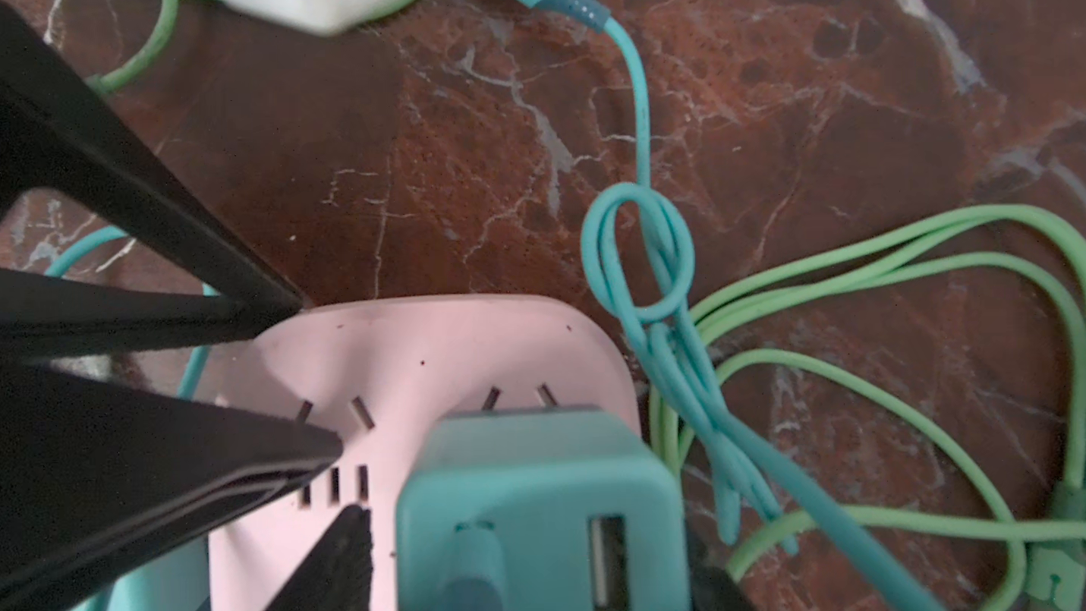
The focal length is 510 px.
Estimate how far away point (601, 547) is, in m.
0.069
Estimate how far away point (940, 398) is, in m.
0.152
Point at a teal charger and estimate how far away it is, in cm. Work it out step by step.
Pixel: (547, 484)
Edges: (397, 554), (683, 529)
Size in the image = √((683 - 397)² + (554 - 529)²) = 287 px
Real size ≈ 3.9 cm
Depth = focal length · real size / size in the image = 510 · 3.9 / 287 = 6.9 cm
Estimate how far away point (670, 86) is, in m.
0.153
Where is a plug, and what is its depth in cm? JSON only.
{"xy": [1053, 560], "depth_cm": 14.4}
